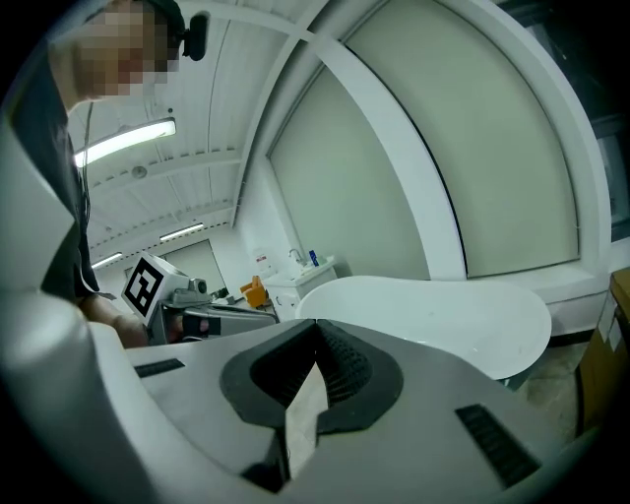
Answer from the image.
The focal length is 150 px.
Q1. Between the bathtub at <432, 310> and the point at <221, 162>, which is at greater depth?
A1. The point at <221, 162>.

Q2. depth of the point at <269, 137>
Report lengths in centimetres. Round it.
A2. 166 cm.

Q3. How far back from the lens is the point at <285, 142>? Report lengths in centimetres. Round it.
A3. 162 cm.

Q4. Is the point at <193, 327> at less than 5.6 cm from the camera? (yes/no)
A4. No.

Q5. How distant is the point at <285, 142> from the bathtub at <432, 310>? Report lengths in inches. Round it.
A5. 86 in.

